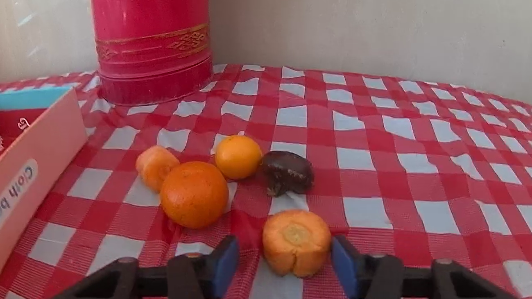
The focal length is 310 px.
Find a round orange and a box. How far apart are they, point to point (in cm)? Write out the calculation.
Round orange: at (193, 190), depth: about 16.4 cm
Box: at (25, 170), depth: about 15.8 cm
Gap in the image plane: about 13.4 cm
Depth gap = 16.4 - 15.8 = 0.6 cm
Total distance = sqrt(gap in the image plane^2 + depth gap^2) = sqrt(13.4^2 + 0.6^2) = 13.4 cm
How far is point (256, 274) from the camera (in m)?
0.157
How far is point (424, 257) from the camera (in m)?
0.173
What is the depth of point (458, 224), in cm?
19.5
